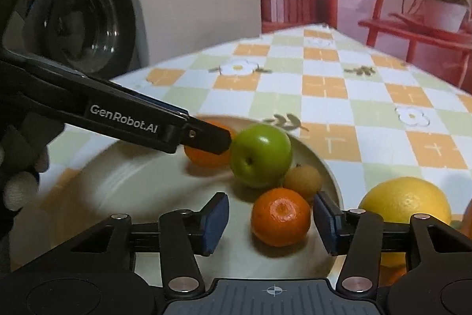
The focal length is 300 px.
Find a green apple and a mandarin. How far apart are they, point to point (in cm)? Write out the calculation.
Green apple: pixel (261, 153), depth ≈ 19.7 cm
Mandarin: pixel (281, 215), depth ≈ 16.6 cm
Gap in the image plane ≈ 3.6 cm
Depth gap = 19.7 − 16.6 = 3.1 cm
Distance = √(gap in the image plane² + depth gap²) = √(3.6² + 3.1²) = 4.8 cm
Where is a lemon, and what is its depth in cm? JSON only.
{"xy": [395, 199], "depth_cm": 15.0}
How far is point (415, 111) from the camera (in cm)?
31.6
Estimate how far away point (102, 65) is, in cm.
96.2
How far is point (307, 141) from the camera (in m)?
0.273
